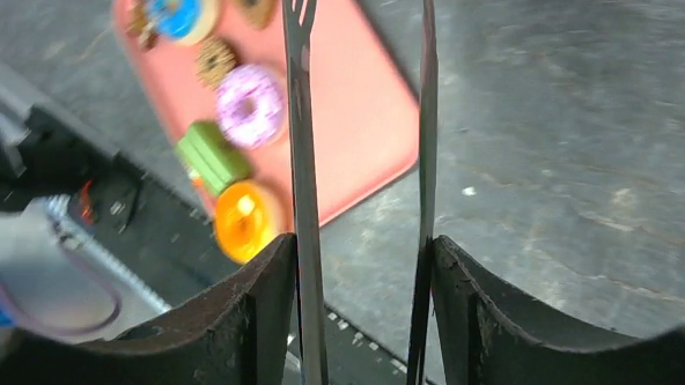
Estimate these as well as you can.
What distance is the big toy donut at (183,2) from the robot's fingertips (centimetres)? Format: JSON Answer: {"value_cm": 33.2}
